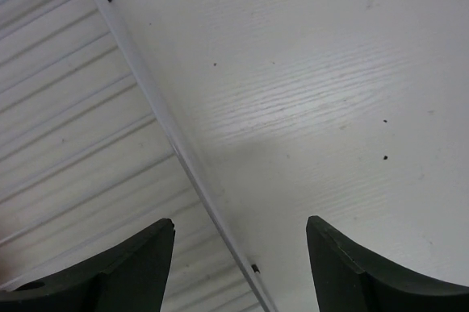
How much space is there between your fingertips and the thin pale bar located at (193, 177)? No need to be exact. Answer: 4 inches.
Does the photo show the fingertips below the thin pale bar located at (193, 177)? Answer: Yes.
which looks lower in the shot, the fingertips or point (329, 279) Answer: Point (329, 279).
